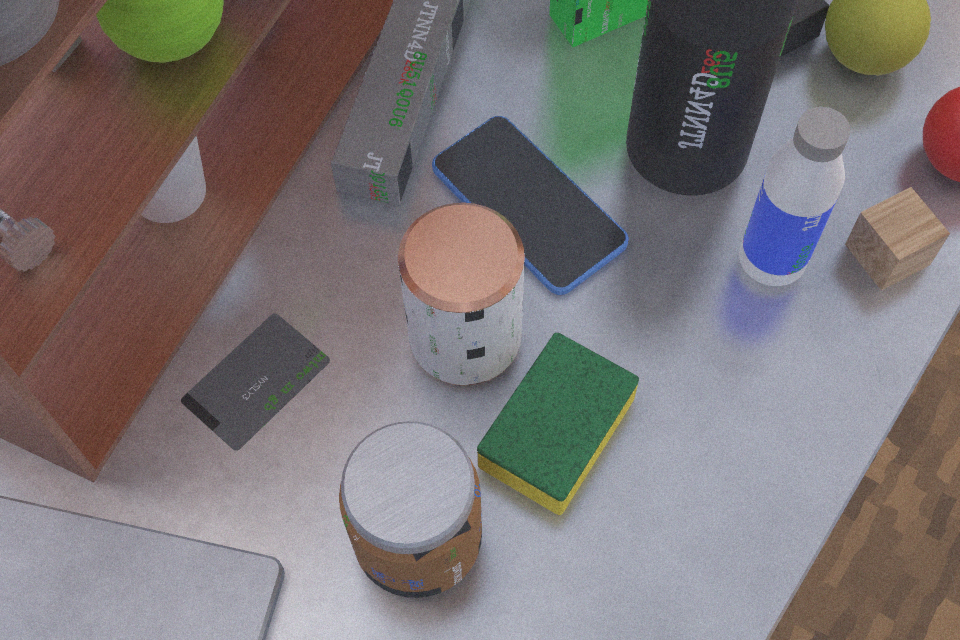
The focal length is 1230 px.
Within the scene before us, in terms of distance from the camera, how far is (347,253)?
2.765 feet

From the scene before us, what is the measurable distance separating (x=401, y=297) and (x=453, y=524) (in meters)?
0.217

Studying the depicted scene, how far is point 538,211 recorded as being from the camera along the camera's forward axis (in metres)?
0.847

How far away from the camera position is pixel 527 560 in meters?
0.743

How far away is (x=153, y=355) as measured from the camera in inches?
31.56

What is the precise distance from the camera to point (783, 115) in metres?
0.891

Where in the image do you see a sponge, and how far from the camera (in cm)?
[557, 422], 74.9 cm

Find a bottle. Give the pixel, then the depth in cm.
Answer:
[796,199], 73.6 cm

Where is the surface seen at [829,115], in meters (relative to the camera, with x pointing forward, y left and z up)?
(0.711, -0.202, 0.118)

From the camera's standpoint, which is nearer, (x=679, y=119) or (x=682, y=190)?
(x=679, y=119)

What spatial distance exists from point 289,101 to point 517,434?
1.040 ft

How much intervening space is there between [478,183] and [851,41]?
28.2cm

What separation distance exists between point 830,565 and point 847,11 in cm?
70.8

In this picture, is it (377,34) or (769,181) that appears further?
(377,34)

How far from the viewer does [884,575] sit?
53.29 inches

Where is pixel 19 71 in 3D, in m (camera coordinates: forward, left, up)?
(0.560, 0.210, 0.113)

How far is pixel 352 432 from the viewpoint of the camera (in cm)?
78.2

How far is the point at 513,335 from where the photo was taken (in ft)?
2.510
